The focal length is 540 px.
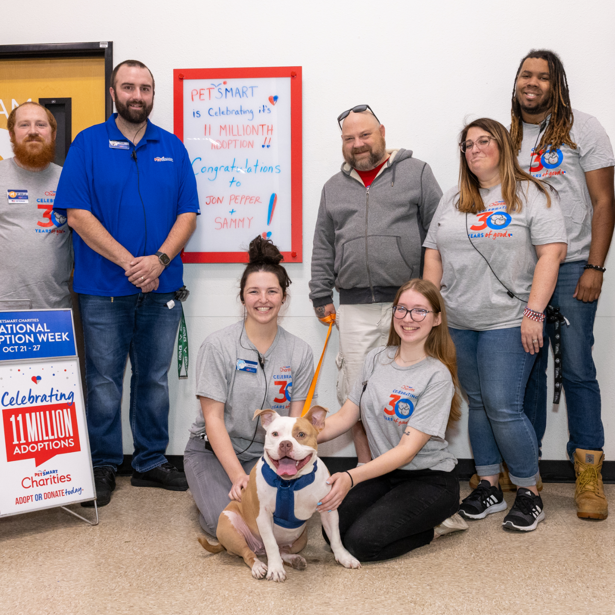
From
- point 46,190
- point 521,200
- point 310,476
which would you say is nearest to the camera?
point 310,476

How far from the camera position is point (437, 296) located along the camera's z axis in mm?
1944

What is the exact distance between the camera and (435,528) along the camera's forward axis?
1.95 meters

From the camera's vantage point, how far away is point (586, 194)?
89.7 inches

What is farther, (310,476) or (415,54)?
(415,54)

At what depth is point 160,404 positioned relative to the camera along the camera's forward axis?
257 cm

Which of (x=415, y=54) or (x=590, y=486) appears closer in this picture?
(x=590, y=486)

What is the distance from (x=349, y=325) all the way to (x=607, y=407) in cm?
137

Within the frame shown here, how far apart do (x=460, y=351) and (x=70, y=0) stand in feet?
8.39

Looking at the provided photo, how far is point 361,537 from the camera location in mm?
1750

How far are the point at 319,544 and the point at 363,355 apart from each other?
794 mm

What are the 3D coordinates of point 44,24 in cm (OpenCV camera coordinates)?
(-133, -143, 271)

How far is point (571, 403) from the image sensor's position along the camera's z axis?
231cm

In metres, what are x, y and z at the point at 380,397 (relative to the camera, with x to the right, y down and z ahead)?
(0.26, 0.32, 1.91)

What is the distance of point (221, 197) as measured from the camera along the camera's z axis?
2709 mm

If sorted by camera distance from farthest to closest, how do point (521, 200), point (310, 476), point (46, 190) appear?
1. point (46, 190)
2. point (521, 200)
3. point (310, 476)

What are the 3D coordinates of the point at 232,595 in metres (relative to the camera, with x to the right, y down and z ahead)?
(-0.22, 0.85, 1.59)

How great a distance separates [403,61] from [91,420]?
2262 millimetres

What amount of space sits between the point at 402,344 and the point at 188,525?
3.60 ft

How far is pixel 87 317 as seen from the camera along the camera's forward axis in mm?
2400

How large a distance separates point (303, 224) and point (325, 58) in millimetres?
816

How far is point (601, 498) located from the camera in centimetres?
216
